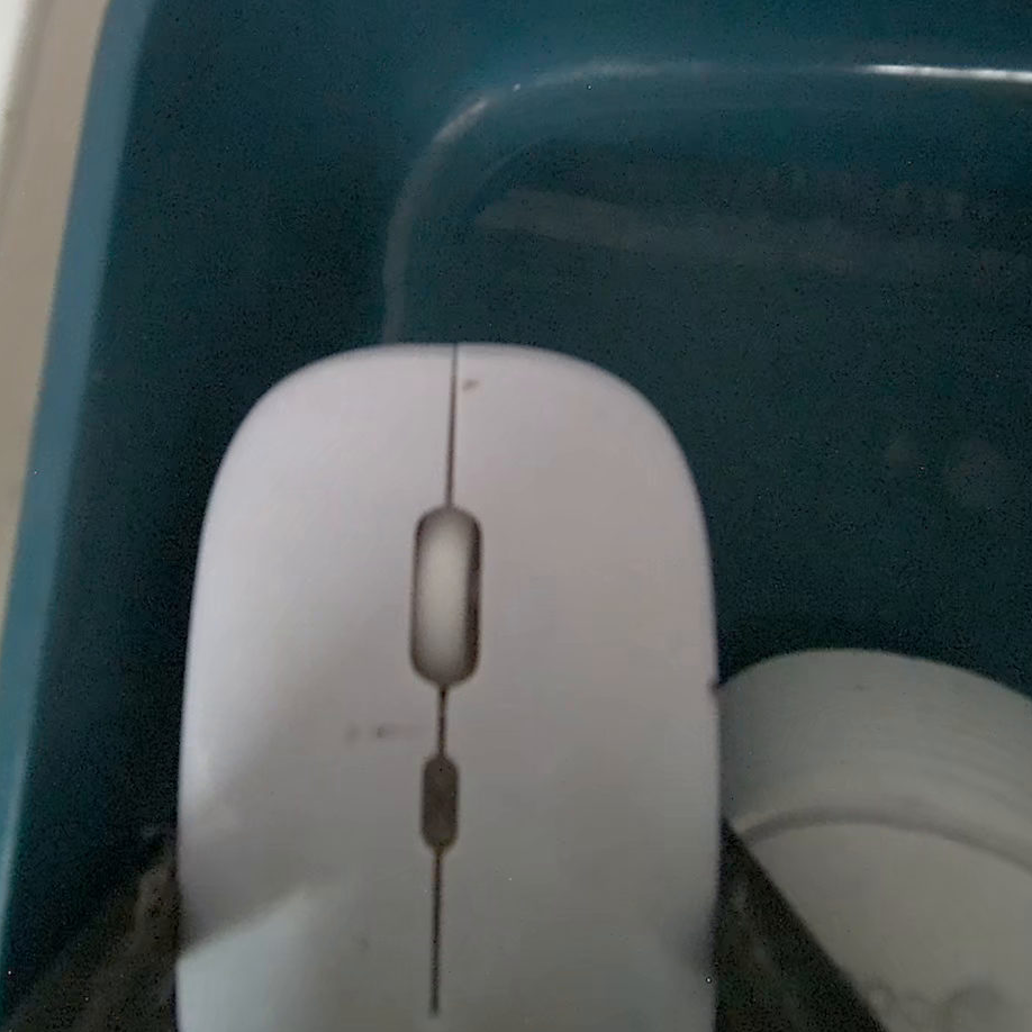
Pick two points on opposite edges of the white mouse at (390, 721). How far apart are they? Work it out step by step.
Actual size ≈ 5.3 cm
Edge pixels: (183, 721), (715, 721)
Apparent size = 715 − 183 = 532 px
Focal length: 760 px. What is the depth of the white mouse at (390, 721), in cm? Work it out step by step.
Depth = focal length × actual size / apparent size = 760 × 5.3 / 532 = 7.6 cm
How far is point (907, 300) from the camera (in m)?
0.117
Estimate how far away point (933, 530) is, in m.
0.114
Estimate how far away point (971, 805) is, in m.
0.088
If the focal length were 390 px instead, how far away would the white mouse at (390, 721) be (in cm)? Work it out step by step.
Depth = focal length × actual size / apparent size = 390 × 5.3 / 532 = 3.9 cm
